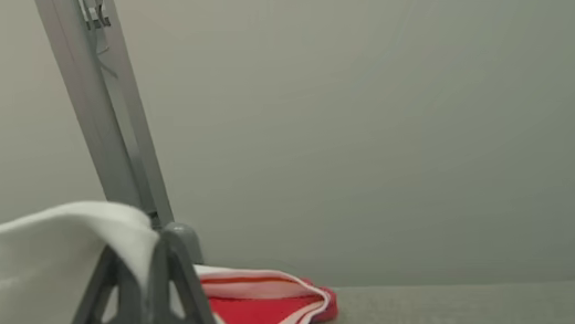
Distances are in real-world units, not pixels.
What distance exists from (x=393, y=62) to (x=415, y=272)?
219mm

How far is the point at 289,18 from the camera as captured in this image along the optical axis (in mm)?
487

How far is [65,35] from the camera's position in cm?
48.2

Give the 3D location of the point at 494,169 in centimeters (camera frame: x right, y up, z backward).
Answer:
(17.1, -0.8, -52.8)

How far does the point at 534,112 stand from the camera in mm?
501

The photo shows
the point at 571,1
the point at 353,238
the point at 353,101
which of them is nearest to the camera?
the point at 571,1

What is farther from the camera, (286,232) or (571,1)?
(286,232)

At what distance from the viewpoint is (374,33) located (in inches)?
19.17

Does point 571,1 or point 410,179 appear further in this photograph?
point 410,179

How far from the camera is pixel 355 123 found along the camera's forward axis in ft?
1.721

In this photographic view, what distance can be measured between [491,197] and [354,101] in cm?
14.8

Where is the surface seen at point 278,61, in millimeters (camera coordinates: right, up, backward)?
(-11, 89, -505)

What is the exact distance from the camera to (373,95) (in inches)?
20.11

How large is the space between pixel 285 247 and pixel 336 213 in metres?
0.069

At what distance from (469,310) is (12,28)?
0.442 metres

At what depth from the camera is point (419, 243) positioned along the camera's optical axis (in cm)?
57.3

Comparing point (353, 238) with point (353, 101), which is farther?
point (353, 238)

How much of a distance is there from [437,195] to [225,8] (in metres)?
0.256

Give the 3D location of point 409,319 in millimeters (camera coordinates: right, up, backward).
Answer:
(60, -80, -296)

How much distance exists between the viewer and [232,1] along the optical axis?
48.2 centimetres

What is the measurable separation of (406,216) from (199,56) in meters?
0.247

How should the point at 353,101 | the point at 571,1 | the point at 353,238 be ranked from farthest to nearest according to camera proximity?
1. the point at 353,238
2. the point at 353,101
3. the point at 571,1

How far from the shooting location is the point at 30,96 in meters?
0.515
